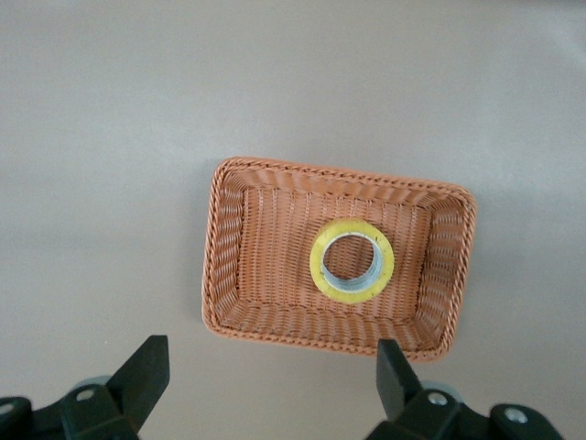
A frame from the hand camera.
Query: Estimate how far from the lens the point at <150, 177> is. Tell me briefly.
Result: 52.3 centimeters or so.
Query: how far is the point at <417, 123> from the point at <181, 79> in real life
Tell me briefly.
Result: It comes to 34.3 centimeters.
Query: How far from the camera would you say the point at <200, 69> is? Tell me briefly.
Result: Around 50.1 centimeters.
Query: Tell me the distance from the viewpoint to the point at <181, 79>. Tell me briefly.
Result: The point at <181, 79> sits about 50.3 centimeters away.
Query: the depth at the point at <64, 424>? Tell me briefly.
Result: Looks like 9.5 centimeters.
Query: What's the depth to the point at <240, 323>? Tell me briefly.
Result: Around 50.5 centimeters.
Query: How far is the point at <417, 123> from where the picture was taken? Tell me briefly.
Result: Approximately 50.6 centimeters.
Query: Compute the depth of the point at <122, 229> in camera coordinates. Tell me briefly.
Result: 53.4 centimeters.
